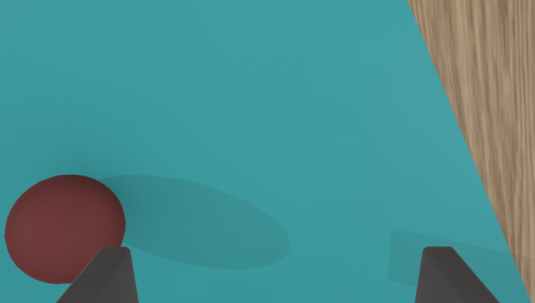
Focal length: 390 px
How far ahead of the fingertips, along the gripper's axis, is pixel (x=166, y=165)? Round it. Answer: Pixel (x=166, y=165) is 5 centimeters ahead.
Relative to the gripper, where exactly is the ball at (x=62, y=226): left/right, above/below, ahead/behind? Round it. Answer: Move 7 centimeters left, 1 centimeter up and 1 centimeter forward.
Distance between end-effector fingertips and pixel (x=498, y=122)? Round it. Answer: Distance is 10 centimeters.
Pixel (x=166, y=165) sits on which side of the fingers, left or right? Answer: Left!
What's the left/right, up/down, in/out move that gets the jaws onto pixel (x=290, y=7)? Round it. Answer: To get to pixel (x=290, y=7): 0 centimeters right, 8 centimeters up and 4 centimeters forward.
